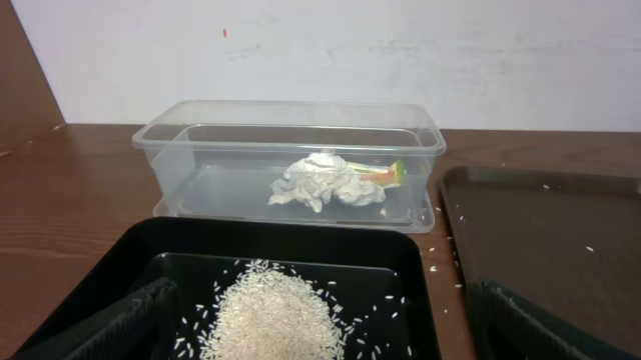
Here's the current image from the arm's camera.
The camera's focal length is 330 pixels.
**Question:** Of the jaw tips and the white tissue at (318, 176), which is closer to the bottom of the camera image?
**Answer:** the jaw tips

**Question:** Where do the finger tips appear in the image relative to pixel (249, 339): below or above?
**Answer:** above

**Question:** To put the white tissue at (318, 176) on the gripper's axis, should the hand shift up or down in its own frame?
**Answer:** down

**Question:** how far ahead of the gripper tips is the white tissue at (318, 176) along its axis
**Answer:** 230 millimeters

